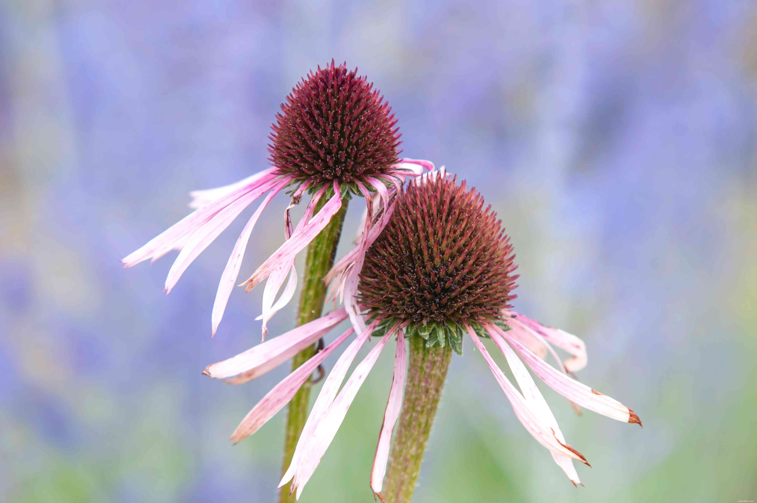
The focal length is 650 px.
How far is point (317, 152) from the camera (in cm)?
13.3
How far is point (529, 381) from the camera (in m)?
0.130
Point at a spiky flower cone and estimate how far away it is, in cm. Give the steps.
Location: (439, 264)
Edge pixels: (415, 334), (465, 182)
Apparent size = sqrt((465 - 415)^2 + (334 - 182)^2) = 160 px
Actual size ≈ 3.4 cm
Distance = focal length * actual size / apparent size = 650 * 3.4 / 160 = 13.8 cm
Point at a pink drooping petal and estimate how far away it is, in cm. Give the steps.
Location: (325, 402)
Edge pixels: (280, 485), (374, 322)
Apparent size = sqrt((374 - 280)^2 + (485 - 322)^2) = 188 px
Actual size ≈ 3.6 cm
Distance = focal length * actual size / apparent size = 650 * 3.6 / 188 = 12.4 cm
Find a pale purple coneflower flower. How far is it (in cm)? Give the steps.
Location: (300, 158)
Edge pixels: (166, 292), (384, 101)
Apparent size = sqrt((384 - 166)^2 + (292 - 101)^2) = 290 px
Actual size ≈ 6.0 cm
Distance = focal length * actual size / apparent size = 650 * 6.0 / 290 = 13.4 cm
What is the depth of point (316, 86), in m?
0.137
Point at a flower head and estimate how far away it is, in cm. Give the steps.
Location: (434, 305)
Edge pixels: (204, 372), (574, 336)
Apparent size = sqrt((574 - 204)^2 + (372 - 336)^2) = 372 px
Actual size ≈ 7.7 cm
Distance = focal length * actual size / apparent size = 650 * 7.7 / 372 = 13.5 cm
